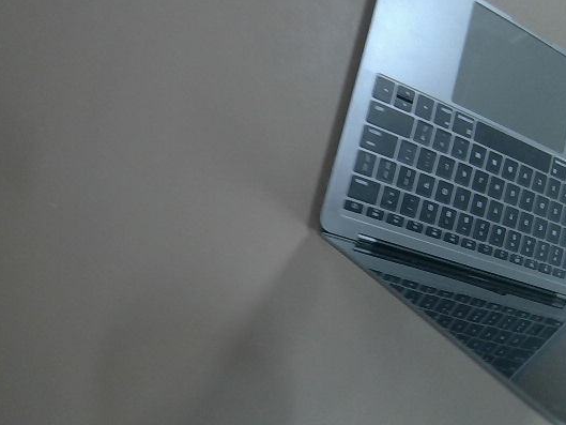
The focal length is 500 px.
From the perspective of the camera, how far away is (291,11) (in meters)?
0.340

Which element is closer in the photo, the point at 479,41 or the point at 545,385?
the point at 545,385

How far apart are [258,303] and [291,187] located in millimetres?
82

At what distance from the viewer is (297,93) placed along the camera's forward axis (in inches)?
13.53

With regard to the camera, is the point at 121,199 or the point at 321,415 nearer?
the point at 121,199

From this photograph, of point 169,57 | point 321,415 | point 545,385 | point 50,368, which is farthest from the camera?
point 321,415

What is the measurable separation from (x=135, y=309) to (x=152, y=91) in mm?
133

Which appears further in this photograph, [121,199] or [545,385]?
[121,199]

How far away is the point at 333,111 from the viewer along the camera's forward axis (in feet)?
1.168

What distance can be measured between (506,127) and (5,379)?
404 mm

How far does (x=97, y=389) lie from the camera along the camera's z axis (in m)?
0.292

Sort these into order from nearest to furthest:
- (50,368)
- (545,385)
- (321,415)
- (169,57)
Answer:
(545,385), (50,368), (169,57), (321,415)

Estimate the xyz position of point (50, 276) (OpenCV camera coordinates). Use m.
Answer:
(-0.132, 0.037, 0.279)

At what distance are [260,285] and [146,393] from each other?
0.325 ft

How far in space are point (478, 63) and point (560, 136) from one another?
11.1 cm

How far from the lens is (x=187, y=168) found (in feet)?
1.024

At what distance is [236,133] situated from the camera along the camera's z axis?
0.325 m

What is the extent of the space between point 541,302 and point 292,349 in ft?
0.712

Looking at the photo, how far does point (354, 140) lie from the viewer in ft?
1.164

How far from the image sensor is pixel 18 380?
0.273 metres

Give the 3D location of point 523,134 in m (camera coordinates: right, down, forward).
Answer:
(0.203, -0.066, 0.426)

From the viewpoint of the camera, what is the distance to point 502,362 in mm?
206

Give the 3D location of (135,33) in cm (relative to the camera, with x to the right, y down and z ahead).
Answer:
(-8.8, -10.6, 29.6)
